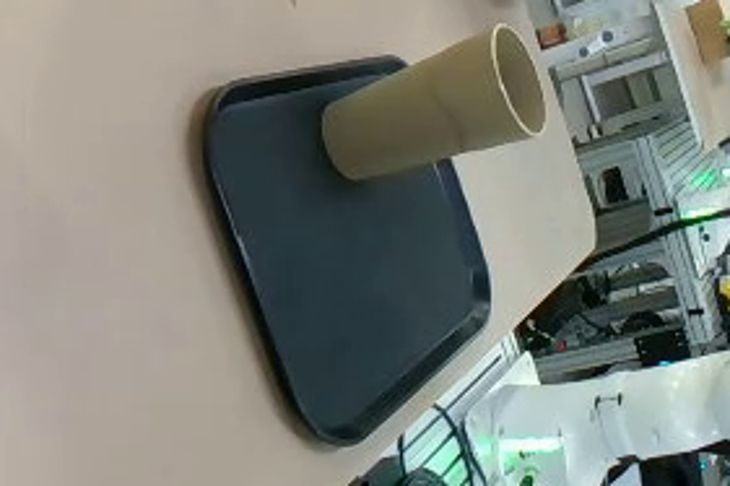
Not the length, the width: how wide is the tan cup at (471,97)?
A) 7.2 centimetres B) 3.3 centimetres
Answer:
A
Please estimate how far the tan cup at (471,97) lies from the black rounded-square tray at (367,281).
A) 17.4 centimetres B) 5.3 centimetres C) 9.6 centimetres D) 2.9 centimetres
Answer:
A
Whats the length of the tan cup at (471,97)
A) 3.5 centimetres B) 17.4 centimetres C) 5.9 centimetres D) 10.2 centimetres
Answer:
B
